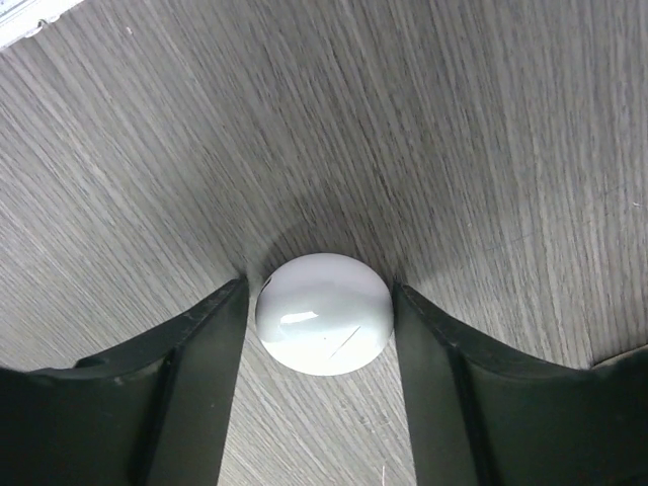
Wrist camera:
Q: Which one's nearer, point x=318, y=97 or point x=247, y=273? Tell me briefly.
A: Point x=318, y=97, it seems.
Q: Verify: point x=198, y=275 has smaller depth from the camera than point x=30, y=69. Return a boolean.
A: false
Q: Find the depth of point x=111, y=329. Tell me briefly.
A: 16.3 cm.
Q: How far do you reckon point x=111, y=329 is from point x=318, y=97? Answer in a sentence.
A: It comes to 12.6 cm.
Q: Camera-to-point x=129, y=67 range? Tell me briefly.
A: About 11.2 cm.
